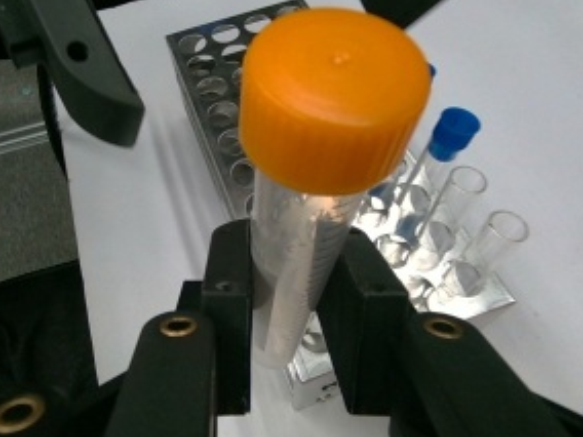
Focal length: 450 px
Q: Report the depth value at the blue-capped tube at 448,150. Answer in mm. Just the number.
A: 197
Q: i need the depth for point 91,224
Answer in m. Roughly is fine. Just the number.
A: 0.30
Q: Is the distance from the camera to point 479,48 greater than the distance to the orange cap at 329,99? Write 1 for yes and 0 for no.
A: 1
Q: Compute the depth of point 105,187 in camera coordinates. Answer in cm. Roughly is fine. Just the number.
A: 32
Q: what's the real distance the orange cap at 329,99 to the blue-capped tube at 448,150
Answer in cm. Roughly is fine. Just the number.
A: 17
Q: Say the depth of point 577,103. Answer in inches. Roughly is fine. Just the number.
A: 15
